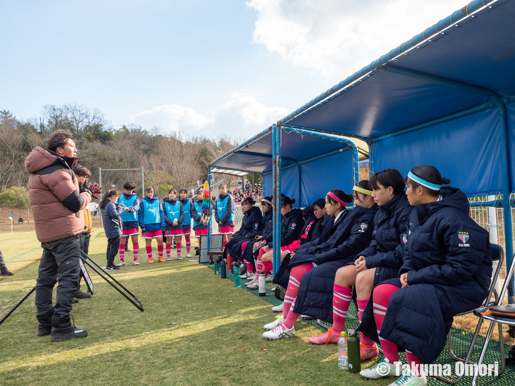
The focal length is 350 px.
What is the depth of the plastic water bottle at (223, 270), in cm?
622.7
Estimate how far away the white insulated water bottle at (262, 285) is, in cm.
485.9
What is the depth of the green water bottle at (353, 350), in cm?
249.4
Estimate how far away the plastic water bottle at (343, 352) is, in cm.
256.6
